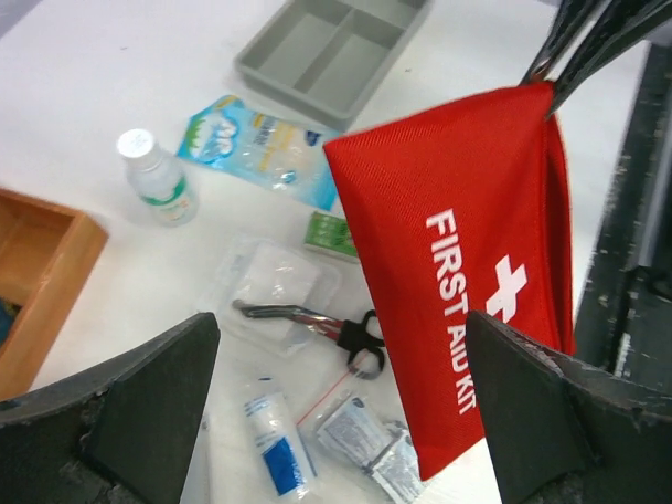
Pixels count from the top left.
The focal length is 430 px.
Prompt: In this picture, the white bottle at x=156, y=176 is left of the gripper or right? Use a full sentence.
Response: To center on the white bottle at x=156, y=176, the arm must translate left.

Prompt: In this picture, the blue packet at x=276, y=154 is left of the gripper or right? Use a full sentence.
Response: To center on the blue packet at x=276, y=154, the arm must translate left.

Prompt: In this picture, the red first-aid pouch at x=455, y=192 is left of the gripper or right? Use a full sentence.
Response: To center on the red first-aid pouch at x=455, y=192, the arm must translate right.

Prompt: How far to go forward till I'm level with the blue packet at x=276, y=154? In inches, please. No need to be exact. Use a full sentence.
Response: The gripper's remaining advance to be level with the blue packet at x=276, y=154 is 11 in.

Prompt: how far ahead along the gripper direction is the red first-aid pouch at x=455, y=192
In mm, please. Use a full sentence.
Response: Ignoring sideways offset, the red first-aid pouch at x=455, y=192 is ahead of the fingertips along the tool axis by 50 mm.

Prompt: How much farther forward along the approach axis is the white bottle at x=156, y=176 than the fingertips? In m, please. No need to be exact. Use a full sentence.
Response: Along the gripper's pointing direction, the white bottle at x=156, y=176 lies ahead of the fingertips by 0.20 m.

